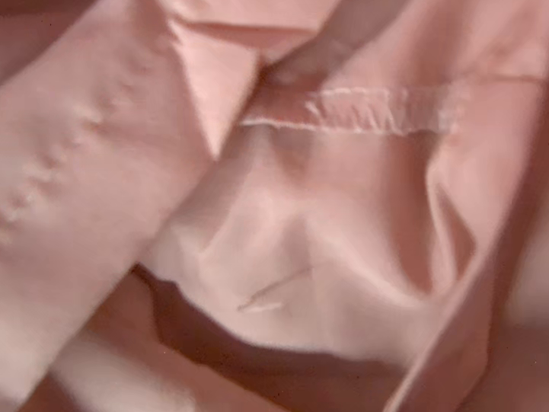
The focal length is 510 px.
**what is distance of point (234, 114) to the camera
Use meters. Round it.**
roughly 0.10 meters

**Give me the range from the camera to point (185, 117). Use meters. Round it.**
roughly 0.10 meters

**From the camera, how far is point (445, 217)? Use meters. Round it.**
roughly 0.09 meters

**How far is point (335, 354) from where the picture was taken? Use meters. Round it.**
roughly 0.11 meters

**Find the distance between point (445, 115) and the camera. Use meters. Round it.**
roughly 0.09 meters

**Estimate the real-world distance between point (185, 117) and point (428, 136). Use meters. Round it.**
roughly 0.04 meters

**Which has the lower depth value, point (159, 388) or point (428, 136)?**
point (428, 136)

